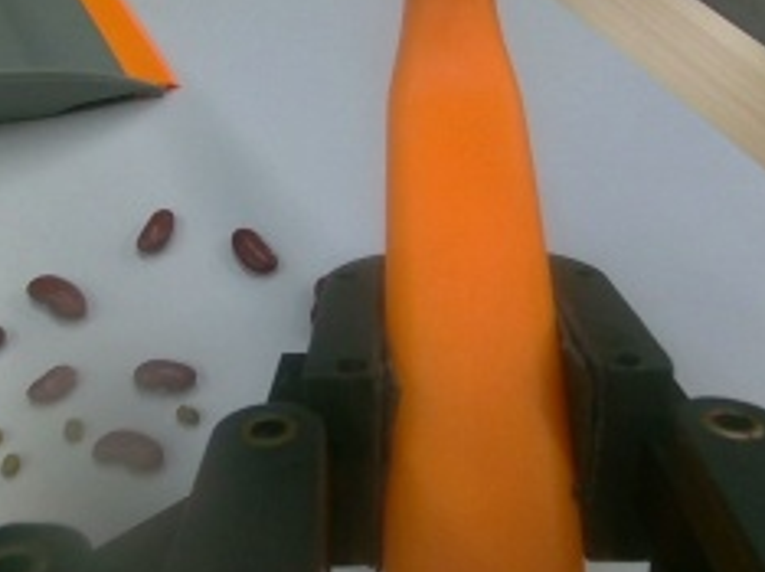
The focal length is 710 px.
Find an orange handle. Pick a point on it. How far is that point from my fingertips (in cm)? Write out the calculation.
Where the fingertips would meet: pixel (453, 314), depth ~ 11.2 cm
Orange handle: pixel (482, 537), depth ~ 7.3 cm
Ahead = object depth - fingertip depth = 7.3 - 11.2 = -3.9 cm
Right of the fingertips ~ 0.0 cm
Down from the fingertips ~ 2.1 cm
Distance = sqrt(ahead**2 + right**2 + down**2) = sqrt((-3.9)**2 + 0.0**2 + 2.1**2) = 4.4 cm
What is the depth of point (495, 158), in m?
0.09
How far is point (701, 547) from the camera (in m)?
0.06
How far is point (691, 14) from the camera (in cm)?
34.8
